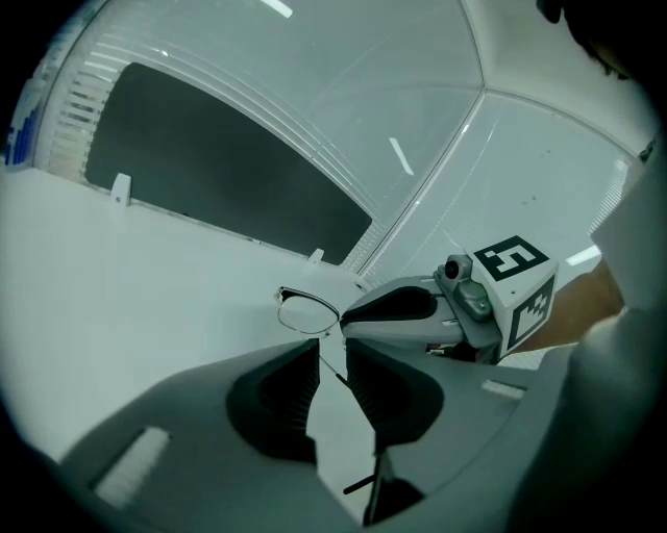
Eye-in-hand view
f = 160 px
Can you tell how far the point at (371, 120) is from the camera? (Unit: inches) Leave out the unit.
14.9
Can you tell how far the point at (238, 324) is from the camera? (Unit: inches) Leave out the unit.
7.2
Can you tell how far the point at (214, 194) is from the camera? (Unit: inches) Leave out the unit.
10.4
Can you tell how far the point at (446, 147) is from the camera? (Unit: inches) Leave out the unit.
24.8
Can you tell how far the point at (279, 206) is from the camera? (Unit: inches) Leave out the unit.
14.5
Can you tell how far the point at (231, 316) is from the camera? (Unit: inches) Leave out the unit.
7.2
